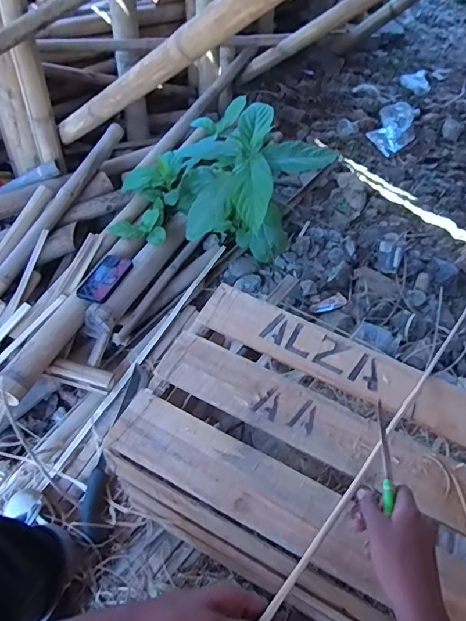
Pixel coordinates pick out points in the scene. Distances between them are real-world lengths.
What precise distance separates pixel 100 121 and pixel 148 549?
3.539 ft

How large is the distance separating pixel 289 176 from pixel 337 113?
1.838ft

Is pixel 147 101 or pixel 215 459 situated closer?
pixel 215 459

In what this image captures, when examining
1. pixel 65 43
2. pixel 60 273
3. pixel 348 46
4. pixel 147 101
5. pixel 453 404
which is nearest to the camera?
pixel 453 404

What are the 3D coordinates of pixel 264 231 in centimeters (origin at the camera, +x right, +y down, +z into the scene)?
(9.2, -22.8, 128.3)

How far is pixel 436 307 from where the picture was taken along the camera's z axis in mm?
1343

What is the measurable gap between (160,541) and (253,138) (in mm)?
1001

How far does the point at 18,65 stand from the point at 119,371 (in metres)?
0.836

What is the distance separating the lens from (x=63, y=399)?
1.111 metres

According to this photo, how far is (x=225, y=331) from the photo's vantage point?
2.410 ft

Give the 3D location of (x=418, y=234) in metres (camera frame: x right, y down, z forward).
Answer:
(0.649, -0.265, 1.552)

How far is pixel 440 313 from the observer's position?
52.31 inches

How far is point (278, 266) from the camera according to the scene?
1.389 m

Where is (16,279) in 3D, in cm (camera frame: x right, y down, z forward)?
(-55.5, -8.0, 113.8)

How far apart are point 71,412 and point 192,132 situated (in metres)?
1.055

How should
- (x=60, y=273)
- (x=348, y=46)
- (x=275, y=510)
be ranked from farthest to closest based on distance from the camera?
(x=348, y=46)
(x=60, y=273)
(x=275, y=510)

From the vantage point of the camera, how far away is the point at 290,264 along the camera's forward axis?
1451 millimetres

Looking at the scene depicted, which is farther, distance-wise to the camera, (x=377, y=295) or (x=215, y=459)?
(x=377, y=295)

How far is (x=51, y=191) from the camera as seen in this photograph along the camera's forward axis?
4.142ft

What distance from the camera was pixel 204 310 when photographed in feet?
2.511

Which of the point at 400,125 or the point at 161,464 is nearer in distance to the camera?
the point at 161,464

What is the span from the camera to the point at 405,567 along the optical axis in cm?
42.6

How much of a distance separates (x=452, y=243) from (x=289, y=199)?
0.583 metres
